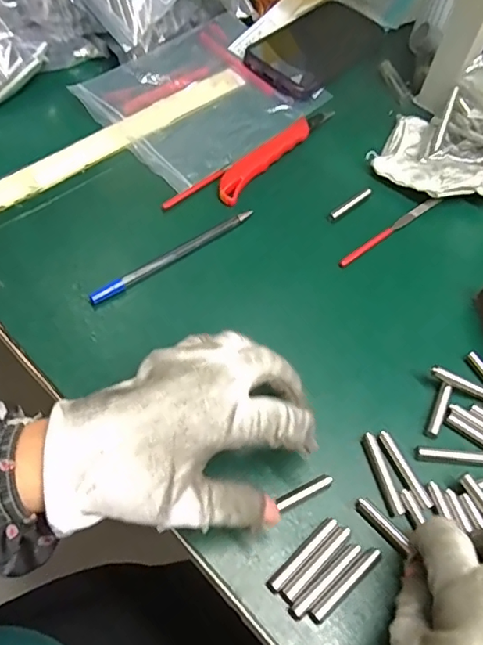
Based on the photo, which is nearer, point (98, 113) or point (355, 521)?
point (355, 521)

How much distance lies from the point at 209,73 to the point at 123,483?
0.426m

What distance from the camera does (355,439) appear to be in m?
0.312

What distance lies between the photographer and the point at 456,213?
438mm

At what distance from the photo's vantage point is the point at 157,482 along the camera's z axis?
0.230 m

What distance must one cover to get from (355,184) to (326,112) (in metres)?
0.097

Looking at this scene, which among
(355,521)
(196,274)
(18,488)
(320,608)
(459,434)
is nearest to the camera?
(18,488)

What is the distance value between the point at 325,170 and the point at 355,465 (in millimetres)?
259

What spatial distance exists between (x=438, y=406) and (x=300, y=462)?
0.098 meters

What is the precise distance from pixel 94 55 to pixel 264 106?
0.597ft

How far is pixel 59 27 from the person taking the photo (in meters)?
0.486

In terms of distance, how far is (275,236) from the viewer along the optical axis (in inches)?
15.74

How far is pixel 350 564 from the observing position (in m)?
0.269

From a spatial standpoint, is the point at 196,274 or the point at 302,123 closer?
the point at 196,274

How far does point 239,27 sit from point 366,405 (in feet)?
1.446

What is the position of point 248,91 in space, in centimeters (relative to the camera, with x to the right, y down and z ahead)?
(0.7, -22.8, 51.0)

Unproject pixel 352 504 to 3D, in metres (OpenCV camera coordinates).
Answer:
(0.062, 0.102, 0.289)

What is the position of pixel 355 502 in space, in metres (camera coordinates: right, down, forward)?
(0.064, 0.101, 0.290)

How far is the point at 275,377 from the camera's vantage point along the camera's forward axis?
0.887ft

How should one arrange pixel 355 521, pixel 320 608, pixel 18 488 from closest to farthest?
pixel 18 488 → pixel 320 608 → pixel 355 521

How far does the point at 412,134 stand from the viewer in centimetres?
48.2

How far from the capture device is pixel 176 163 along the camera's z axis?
0.428m
